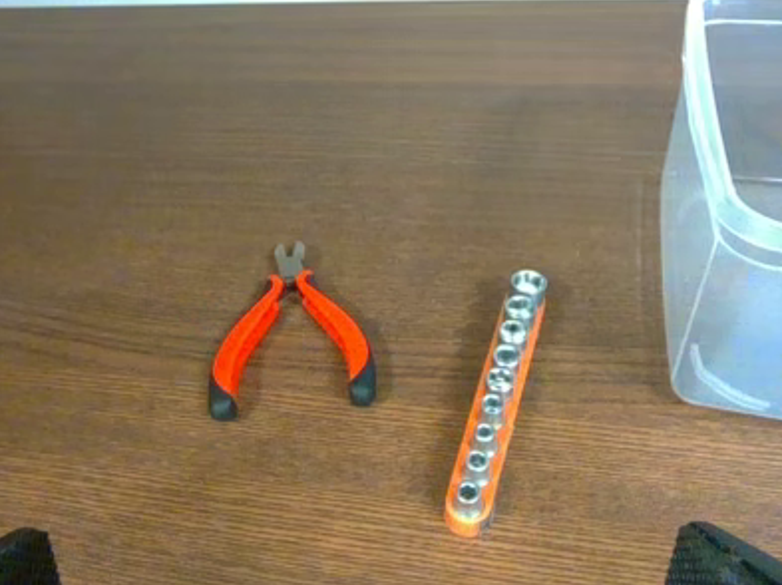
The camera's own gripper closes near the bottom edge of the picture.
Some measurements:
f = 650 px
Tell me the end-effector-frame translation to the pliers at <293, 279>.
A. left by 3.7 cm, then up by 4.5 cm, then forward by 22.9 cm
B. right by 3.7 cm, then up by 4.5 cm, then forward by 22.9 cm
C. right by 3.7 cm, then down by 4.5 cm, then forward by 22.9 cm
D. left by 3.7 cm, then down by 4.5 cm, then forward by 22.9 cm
D
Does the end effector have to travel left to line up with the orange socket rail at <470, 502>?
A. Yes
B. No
B
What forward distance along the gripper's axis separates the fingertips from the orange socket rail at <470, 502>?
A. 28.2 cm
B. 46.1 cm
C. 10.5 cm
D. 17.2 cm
C
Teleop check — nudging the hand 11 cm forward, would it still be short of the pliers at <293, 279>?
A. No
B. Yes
B
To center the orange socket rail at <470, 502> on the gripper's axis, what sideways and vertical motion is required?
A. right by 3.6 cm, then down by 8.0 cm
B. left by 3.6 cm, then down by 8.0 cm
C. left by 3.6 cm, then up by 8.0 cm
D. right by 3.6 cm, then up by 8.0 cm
A
